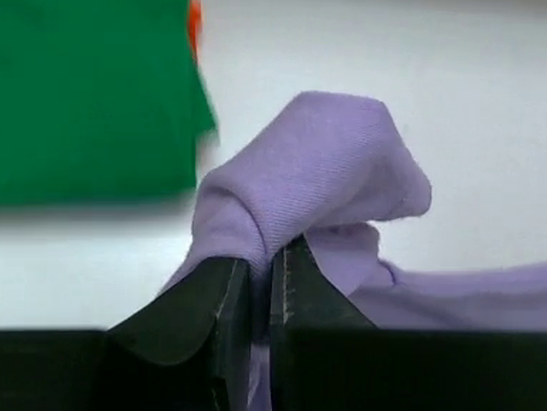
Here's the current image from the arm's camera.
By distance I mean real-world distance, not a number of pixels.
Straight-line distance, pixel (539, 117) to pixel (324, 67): 24.1 centimetres.
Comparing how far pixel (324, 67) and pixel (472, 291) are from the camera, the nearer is pixel (472, 291).
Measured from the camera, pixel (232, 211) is 12.5 centimetres away.
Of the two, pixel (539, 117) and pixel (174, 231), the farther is pixel (539, 117).
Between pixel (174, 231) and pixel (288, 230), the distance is 38.5 centimetres.
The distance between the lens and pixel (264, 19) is 57.6 centimetres.
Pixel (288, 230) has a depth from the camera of 12.6 centimetres.
